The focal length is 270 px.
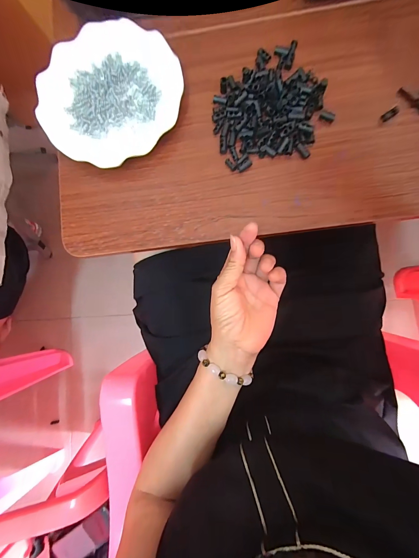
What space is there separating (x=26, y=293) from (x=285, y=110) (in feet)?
3.016

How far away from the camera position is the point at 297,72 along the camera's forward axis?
0.328 meters

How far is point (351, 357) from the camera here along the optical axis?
0.392 m

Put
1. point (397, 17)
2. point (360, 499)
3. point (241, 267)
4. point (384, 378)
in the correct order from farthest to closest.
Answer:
point (384, 378), point (397, 17), point (241, 267), point (360, 499)

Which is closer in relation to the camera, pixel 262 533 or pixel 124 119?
pixel 262 533

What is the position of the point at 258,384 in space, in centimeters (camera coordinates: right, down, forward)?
(6.6, 14.2, 35.9)

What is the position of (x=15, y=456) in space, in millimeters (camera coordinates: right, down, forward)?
(-659, 602, 903)

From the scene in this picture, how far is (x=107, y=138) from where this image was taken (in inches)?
13.52

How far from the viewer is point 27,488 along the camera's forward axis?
0.706 metres

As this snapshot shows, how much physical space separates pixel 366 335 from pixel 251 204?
0.272m

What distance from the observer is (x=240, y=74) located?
13.30 inches

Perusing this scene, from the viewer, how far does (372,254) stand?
430mm

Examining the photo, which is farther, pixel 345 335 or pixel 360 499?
pixel 345 335

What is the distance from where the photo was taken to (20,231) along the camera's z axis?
78.8 cm

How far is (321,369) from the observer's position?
0.379 metres

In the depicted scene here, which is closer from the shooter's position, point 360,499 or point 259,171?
point 360,499

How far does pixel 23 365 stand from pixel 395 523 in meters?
0.818

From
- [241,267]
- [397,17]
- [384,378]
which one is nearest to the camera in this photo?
[241,267]

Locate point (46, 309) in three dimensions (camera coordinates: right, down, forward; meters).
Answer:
(-0.561, 0.104, 0.915)

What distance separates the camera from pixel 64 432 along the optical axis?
0.815 m

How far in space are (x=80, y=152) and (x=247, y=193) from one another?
215mm

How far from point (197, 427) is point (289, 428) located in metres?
0.109

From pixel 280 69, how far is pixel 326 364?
0.398 m
